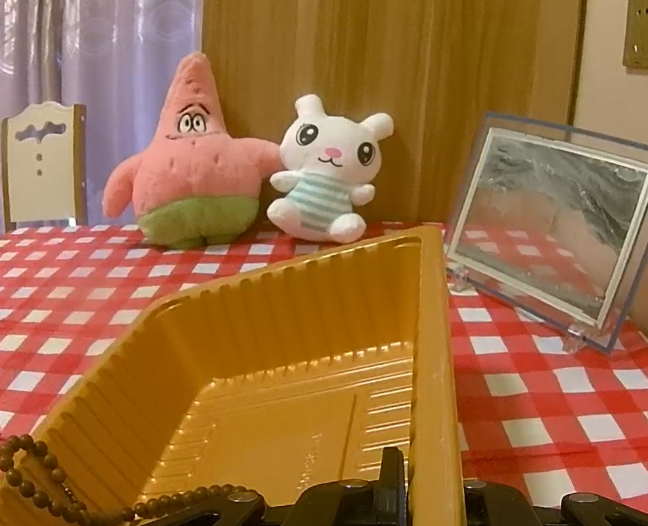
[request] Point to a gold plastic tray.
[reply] (274, 385)
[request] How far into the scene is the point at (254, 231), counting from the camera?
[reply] About 66.3 centimetres.
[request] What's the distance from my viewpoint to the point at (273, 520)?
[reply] About 8.1 centimetres.
